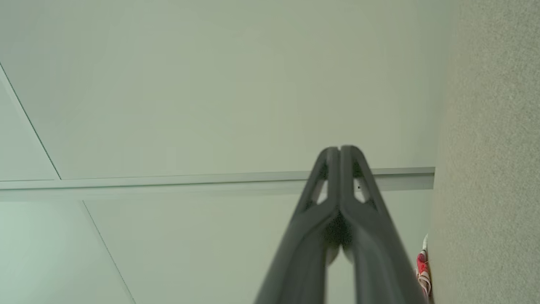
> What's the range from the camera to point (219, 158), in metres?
0.684
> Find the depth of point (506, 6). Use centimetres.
20.9
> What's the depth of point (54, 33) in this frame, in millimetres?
591
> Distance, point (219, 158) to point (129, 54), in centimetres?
22.8
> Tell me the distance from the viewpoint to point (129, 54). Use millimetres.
589
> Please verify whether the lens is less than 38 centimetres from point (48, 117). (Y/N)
N
